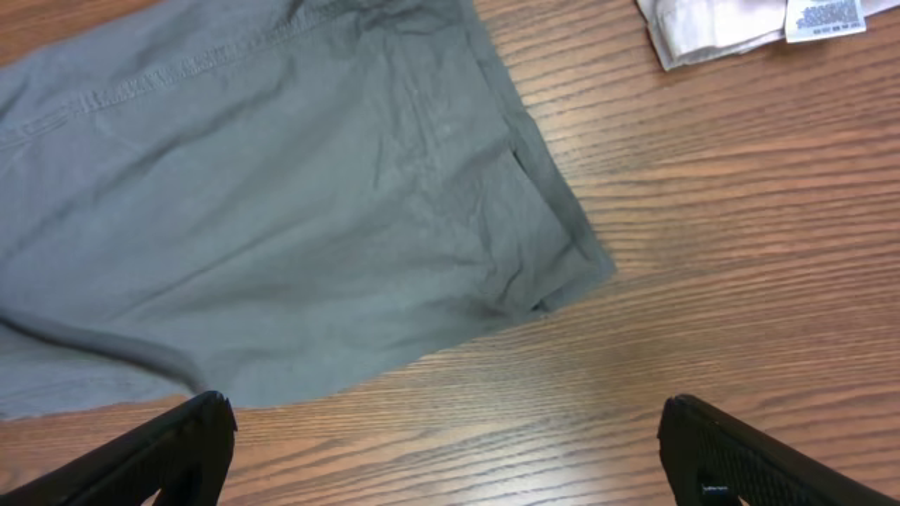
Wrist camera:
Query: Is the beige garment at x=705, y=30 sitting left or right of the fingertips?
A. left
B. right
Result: B.
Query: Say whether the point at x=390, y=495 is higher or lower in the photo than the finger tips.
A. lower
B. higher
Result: A.
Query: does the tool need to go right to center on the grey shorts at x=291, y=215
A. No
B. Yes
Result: A.
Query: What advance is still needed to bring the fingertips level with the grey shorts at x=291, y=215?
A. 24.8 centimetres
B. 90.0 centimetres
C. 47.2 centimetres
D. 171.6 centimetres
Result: A.
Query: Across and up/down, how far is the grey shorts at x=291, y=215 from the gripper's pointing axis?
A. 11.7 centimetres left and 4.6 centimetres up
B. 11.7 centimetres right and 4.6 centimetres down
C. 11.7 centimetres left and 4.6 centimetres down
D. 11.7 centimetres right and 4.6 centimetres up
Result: C.
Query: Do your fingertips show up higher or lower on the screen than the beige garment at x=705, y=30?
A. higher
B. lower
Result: B.
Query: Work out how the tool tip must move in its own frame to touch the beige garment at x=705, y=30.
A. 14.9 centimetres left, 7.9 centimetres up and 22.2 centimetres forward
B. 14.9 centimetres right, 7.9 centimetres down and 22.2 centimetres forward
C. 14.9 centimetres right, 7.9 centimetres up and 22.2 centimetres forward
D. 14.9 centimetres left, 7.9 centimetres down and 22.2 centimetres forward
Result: C.
